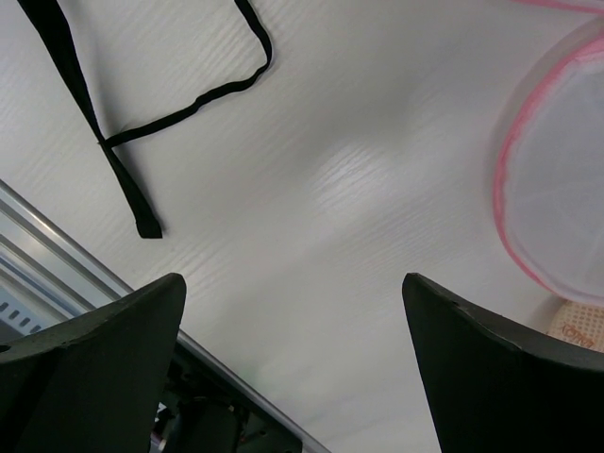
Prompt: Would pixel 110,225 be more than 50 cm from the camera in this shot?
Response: No.

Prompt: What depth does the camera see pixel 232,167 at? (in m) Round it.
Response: 0.24

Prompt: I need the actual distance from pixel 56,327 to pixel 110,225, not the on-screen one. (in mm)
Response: 203

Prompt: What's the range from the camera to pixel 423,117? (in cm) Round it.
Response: 21

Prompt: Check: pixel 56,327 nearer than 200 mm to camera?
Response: Yes.

